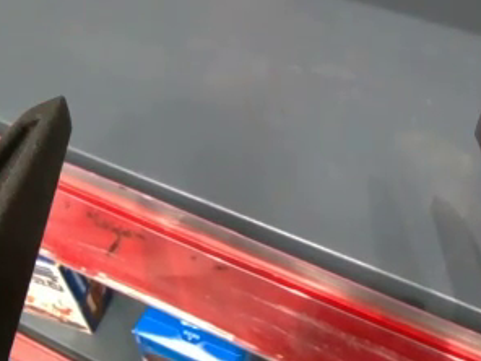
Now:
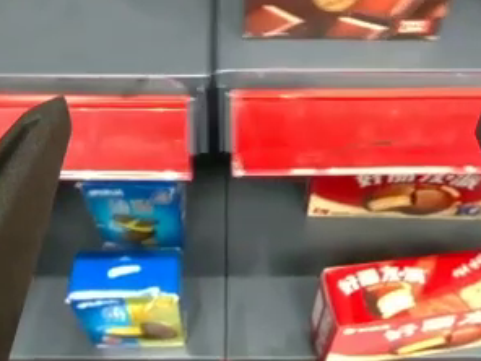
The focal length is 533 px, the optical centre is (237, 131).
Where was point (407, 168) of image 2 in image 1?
out of view
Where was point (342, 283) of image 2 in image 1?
out of view
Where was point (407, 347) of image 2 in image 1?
out of view
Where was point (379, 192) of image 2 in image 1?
out of view
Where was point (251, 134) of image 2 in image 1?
out of view
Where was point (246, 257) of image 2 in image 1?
out of view
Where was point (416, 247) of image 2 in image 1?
out of view
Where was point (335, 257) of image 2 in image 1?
out of view
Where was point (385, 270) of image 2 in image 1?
out of view
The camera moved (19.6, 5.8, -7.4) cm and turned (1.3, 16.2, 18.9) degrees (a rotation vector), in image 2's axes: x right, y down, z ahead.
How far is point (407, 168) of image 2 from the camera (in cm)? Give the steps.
In image 1: out of view, so can't triangulate
Depth ≈ 24.6 cm
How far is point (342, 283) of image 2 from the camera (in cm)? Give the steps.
In image 1: out of view, so can't triangulate
Depth ≈ 49.1 cm
